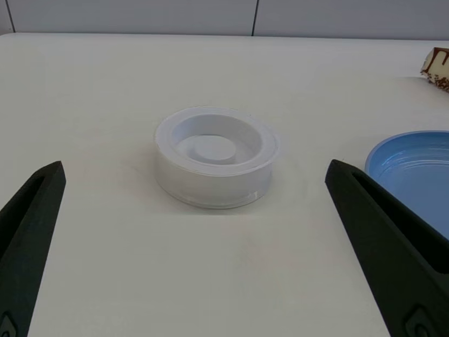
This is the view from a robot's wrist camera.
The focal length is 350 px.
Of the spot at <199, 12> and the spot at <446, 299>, the spot at <446, 299> is higher.
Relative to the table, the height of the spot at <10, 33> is 0.0 cm.
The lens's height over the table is 19.5 cm.
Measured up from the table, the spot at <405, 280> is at 12.7 cm.
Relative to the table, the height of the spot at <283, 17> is 2.9 cm.
